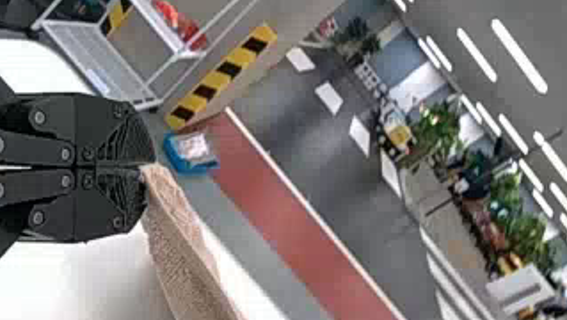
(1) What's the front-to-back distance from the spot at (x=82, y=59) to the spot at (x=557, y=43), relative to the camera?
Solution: Depth difference is 2.31 metres.
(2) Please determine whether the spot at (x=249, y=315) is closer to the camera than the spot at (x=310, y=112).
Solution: Yes.
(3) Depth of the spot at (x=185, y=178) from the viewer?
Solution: 2.03 metres.
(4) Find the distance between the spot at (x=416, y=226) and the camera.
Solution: That's 6.24 metres.
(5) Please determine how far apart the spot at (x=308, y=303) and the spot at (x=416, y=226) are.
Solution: Close to 4.52 metres.
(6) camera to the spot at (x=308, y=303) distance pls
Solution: Depth: 2.20 metres.
